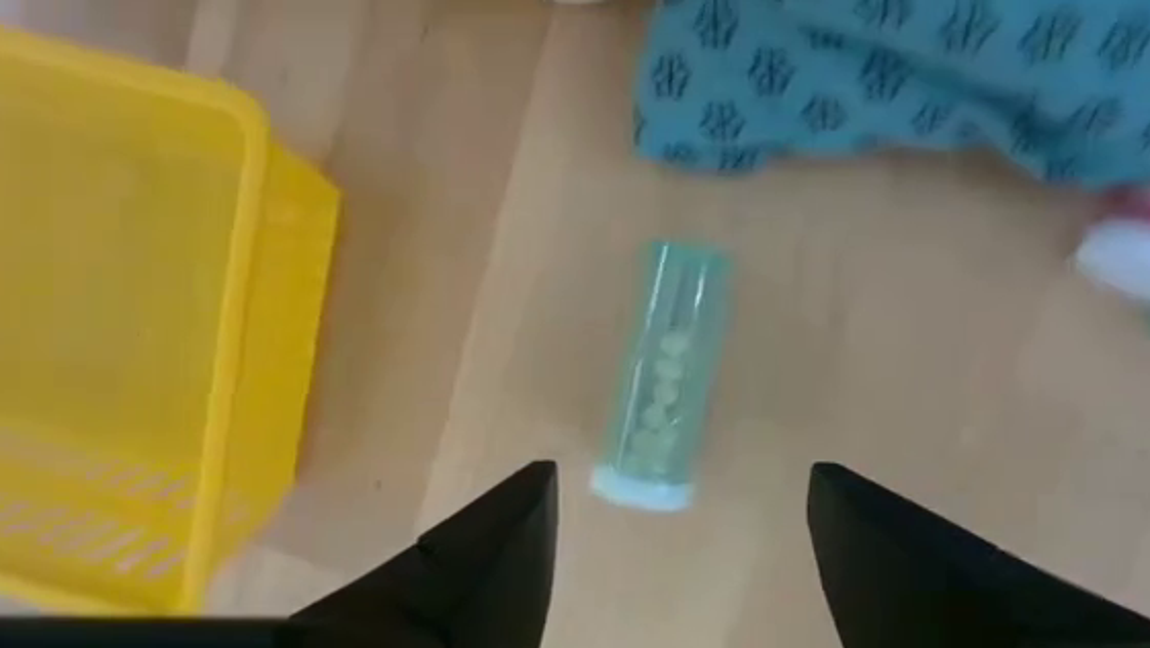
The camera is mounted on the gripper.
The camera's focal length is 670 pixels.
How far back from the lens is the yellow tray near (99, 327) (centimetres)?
18 centimetres
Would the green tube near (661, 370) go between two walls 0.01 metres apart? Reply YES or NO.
NO
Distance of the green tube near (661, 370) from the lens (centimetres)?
17 centimetres
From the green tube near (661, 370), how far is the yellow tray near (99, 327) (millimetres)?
156 millimetres
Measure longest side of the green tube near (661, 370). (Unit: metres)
0.07 metres
